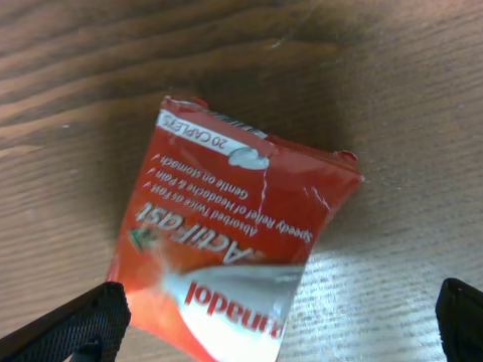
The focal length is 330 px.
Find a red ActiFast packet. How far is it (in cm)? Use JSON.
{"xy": [242, 192], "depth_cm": 10.2}
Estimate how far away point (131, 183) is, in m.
0.145
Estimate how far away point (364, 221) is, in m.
0.139
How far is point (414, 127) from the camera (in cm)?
13.3
